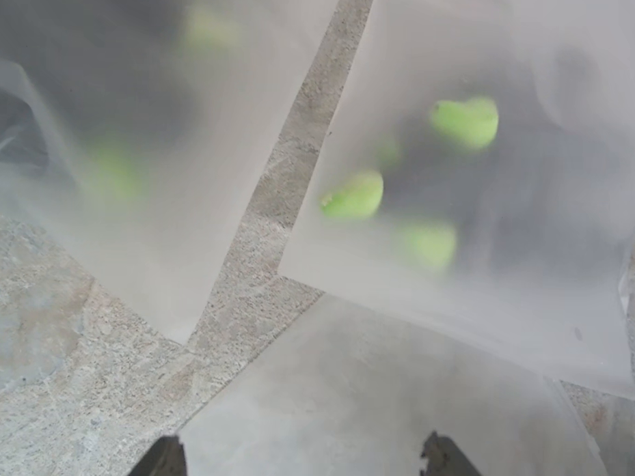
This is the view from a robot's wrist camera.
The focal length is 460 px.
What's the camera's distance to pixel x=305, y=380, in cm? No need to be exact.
Around 26 centimeters.
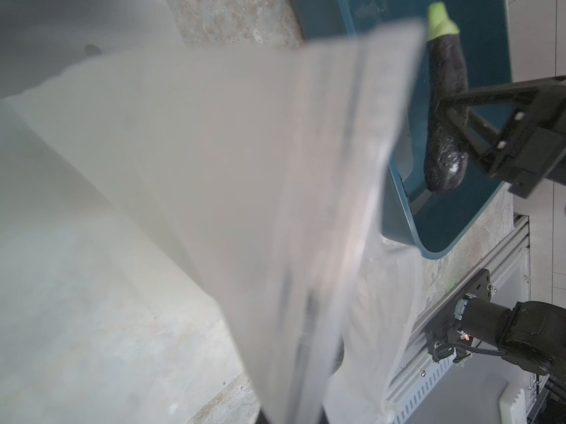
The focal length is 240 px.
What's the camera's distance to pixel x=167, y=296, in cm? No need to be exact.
Around 19 centimeters.
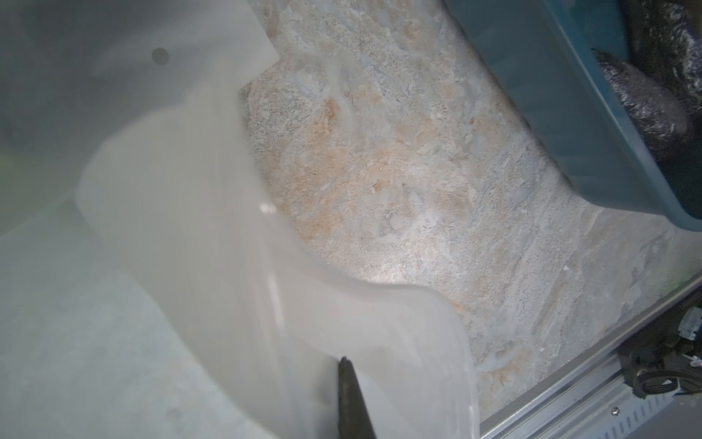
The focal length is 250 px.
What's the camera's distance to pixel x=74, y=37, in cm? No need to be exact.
Around 14 centimeters.
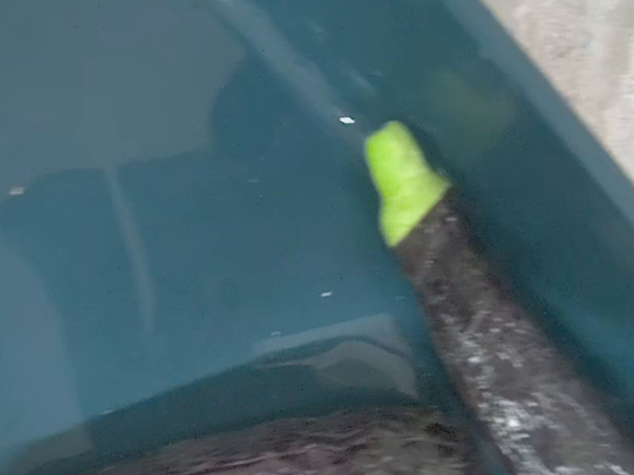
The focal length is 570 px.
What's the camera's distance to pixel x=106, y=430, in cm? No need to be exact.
Around 19 centimeters.
